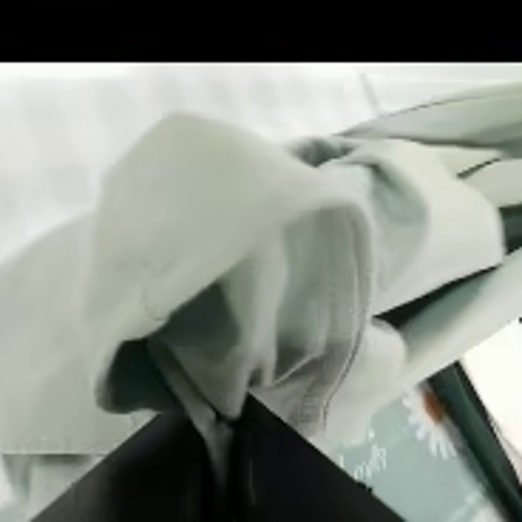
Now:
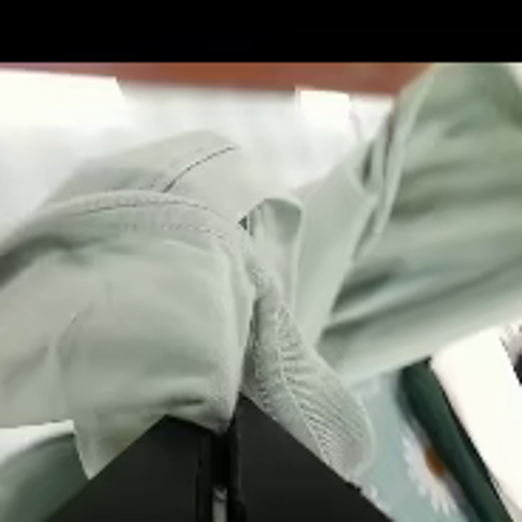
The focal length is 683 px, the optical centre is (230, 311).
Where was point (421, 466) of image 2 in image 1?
[421, 412]
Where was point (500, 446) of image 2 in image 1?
[502, 391]
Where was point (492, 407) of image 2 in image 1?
[494, 351]
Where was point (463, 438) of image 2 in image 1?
[465, 383]
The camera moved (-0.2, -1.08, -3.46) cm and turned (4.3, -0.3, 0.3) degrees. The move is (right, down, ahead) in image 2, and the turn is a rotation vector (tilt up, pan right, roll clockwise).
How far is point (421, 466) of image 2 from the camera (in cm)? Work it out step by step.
In image 1: (421, 412)
Lens distortion: small
Corrected for the turn = (421, 412) rotated by (-4.3, 0.3, -0.3) degrees = (428, 464)
Disparity in x = 428 - 421 = 7 px, too small to triangulate
Estimated depth ~ 82.9 cm
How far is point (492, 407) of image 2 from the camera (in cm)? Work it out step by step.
In image 1: (494, 351)
Lens distortion: small
Corrected for the turn = (494, 351) rotated by (-4.3, 0.3, -0.3) degrees = (500, 401)
Disparity in x = 500 - 492 = 8 px, too small to triangulate
Estimated depth ~ 90.3 cm
